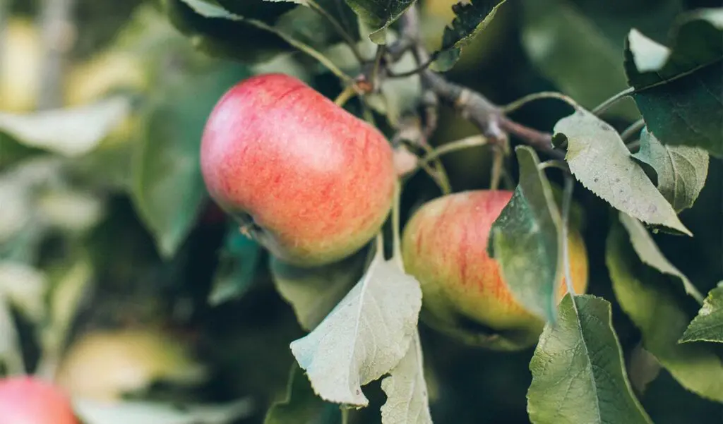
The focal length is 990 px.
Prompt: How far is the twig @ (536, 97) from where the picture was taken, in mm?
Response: Approximately 355 mm

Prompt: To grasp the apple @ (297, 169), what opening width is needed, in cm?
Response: Approximately 6.8 cm

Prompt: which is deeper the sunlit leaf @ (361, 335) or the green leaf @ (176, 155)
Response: The green leaf

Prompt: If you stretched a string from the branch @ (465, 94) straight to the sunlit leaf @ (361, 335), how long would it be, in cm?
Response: Approximately 10.5 cm

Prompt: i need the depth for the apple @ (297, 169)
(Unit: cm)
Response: Approximately 32.3 cm

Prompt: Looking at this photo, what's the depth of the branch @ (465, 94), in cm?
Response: Approximately 36.6 cm

